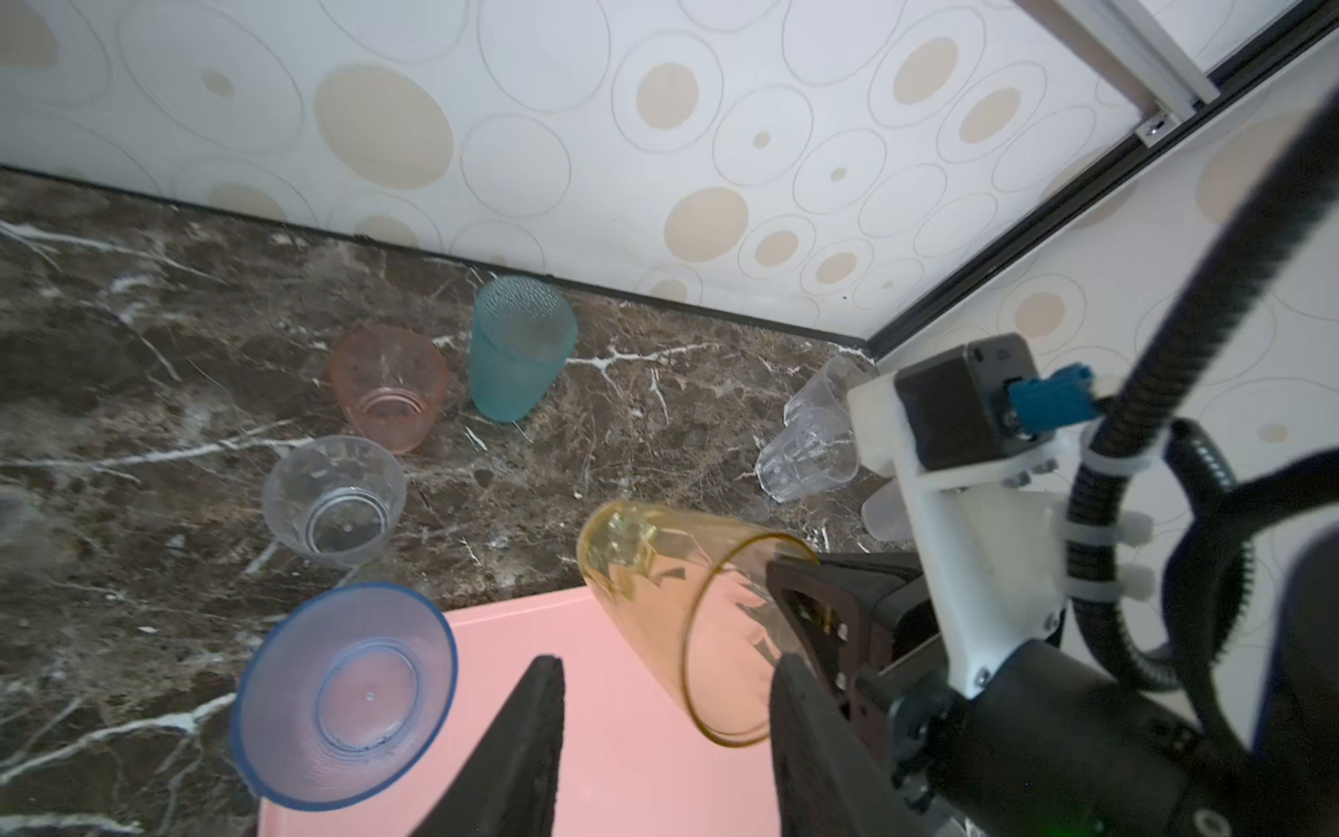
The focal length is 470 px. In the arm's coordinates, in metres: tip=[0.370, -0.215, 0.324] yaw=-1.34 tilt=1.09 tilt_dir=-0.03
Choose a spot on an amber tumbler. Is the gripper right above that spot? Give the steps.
Amber tumbler: pixel (694, 550)
Where the gripper would land: (458, 727)
Error right in the picture ≈ 0.064 m
Error up in the picture ≈ 0.062 m
Picture right, in the arm's axes = (cos(yaw), sin(yaw)) = (cos(-1.34), sin(-1.34)) = (0.229, -0.973)
Picture up, in the arm's axes = (-sin(yaw), cos(yaw)) = (0.973, 0.229)
Move = error right × picture right + error up × picture up = 0.064 × (0.229, -0.973) + 0.062 × (0.973, 0.229) = (0.075, -0.048) m
Target = tip + move = (0.370, -0.215) + (0.075, -0.048) = (0.445, -0.263) m
Distance to move = √(0.075² + (-0.048)²) = 0.089 m
Lined up (within 0.02 m)? 0.089 ≥ 0.02, so no
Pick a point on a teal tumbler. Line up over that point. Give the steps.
Teal tumbler: pixel (527, 312)
Where the gripper would land: (458, 727)
Error right in the picture ≈ -0.017 m (as if seen from straight overhead; perspective puts the point's pixel right of the landing spot)
Error up in the picture ≈ 0.269 m
Picture right, in the arm's axes = (cos(yaw), sin(yaw)) = (cos(-1.34), sin(-1.34)) = (0.229, -0.973)
Picture up, in the arm's axes = (-sin(yaw), cos(yaw)) = (0.973, 0.229)
Move = error right × picture right + error up × picture up = -0.017 × (0.229, -0.973) + 0.269 × (0.973, 0.229) = (0.258, 0.078) m
Target = tip + move = (0.370, -0.215) + (0.258, 0.078) = (0.628, -0.137) m
Distance to move = √(0.258² + 0.078²) = 0.270 m
Lined up before the move (within 0.02 m)? 0.270 ≥ 0.02, so no
